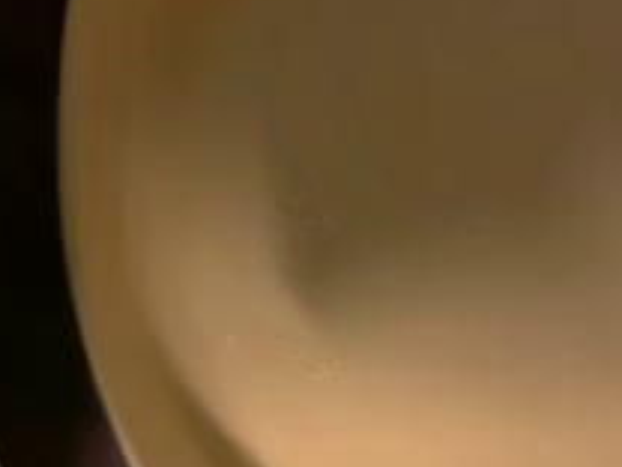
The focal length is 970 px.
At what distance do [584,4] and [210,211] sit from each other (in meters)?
0.054

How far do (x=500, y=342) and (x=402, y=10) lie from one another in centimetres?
4.7

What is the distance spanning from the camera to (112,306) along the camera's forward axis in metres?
0.119

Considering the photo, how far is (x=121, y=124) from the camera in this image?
11.9 cm

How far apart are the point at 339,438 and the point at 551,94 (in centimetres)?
5.3

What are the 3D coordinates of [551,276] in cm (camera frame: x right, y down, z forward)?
(3.1, 0.6, 14.5)

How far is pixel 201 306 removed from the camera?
130mm

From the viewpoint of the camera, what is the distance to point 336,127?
0.435 ft

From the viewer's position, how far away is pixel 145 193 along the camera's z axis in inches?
4.86

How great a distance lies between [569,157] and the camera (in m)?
0.143

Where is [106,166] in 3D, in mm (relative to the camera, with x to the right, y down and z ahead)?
(-25, -8, 118)

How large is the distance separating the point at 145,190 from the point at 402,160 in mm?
35

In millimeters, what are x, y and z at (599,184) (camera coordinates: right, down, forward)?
(37, -6, 145)

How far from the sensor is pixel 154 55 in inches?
4.75

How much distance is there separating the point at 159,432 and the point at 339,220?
1.45 inches

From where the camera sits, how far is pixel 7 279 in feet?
0.415

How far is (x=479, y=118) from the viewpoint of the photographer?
0.138 metres

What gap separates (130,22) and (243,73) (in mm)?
17
